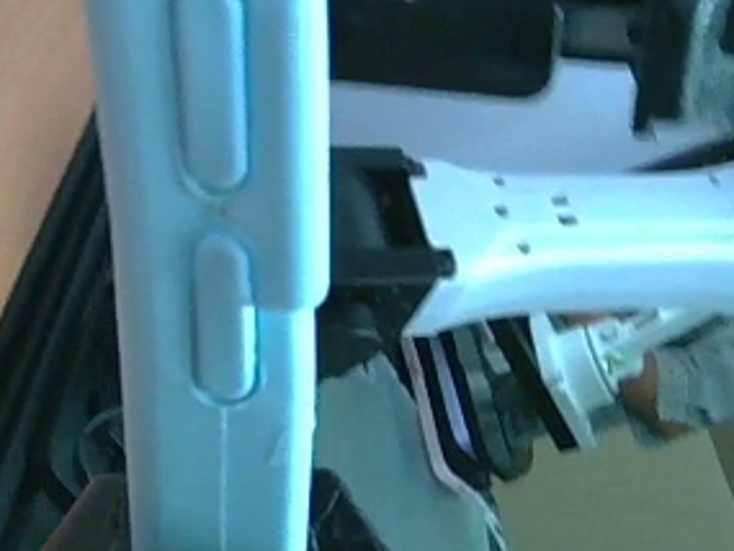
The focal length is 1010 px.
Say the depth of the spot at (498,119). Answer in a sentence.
The distance between the lens and the spot at (498,119) is 77.9 cm.
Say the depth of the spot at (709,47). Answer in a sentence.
The distance between the lens and the spot at (709,47) is 12.8 cm.
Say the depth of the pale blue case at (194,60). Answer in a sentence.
The distance between the lens and the pale blue case at (194,60) is 5.2 cm.
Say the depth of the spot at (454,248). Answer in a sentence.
The distance between the lens and the spot at (454,248) is 41.1 cm.
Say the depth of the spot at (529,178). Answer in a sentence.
The distance between the lens and the spot at (529,178) is 45.1 cm.
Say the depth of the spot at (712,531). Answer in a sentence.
The distance between the lens and the spot at (712,531) is 327.5 cm.
